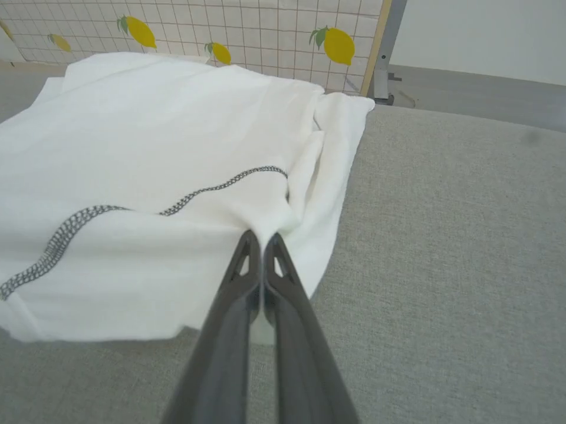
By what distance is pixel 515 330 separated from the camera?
197 mm

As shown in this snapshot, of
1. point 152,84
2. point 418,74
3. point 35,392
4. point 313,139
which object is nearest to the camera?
point 35,392

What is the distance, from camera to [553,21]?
78.3cm

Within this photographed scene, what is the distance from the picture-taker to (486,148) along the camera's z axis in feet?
1.03

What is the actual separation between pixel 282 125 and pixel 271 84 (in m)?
0.09

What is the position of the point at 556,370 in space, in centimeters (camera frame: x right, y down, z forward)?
(16.5, 9.6, 18.5)

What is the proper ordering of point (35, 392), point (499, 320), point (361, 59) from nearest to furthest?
point (35, 392) < point (499, 320) < point (361, 59)

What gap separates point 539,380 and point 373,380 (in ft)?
0.33

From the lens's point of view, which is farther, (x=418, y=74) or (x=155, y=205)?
(x=418, y=74)

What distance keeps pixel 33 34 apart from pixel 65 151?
109.8cm

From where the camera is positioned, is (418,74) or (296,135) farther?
(418,74)

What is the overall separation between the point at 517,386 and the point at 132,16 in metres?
1.09

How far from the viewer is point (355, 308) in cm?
19.8

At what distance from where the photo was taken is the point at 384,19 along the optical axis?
69.9 centimetres

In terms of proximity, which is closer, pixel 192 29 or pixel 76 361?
pixel 76 361

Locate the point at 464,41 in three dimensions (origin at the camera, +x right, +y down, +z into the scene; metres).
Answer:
(0.517, -0.488, 0.864)

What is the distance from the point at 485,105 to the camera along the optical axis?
3.271 ft

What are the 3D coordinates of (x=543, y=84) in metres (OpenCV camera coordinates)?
(0.779, -0.382, 0.916)

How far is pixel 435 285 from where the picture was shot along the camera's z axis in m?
0.21

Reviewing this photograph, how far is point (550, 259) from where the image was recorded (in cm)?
23.1

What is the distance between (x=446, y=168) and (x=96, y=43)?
3.700 ft

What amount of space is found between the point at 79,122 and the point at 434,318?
1.218 feet

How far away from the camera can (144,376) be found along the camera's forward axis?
0.556 ft
